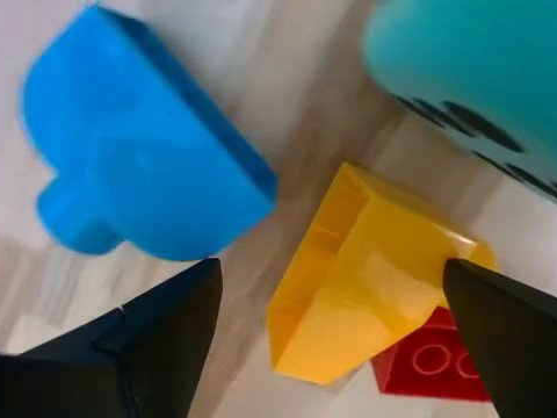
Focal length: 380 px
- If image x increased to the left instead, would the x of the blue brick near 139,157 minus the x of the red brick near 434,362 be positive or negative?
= positive
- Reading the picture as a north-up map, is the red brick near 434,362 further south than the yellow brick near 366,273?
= yes
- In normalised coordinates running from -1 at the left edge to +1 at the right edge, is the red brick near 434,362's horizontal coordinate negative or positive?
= positive
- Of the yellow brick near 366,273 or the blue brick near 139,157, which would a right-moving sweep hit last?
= the yellow brick
